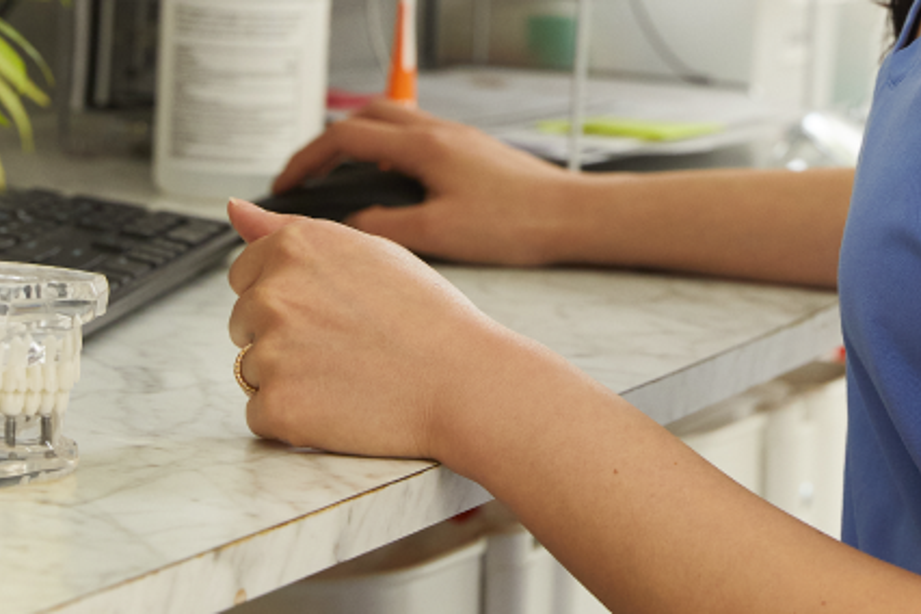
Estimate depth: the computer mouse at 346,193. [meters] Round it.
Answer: Roughly 1.24m.
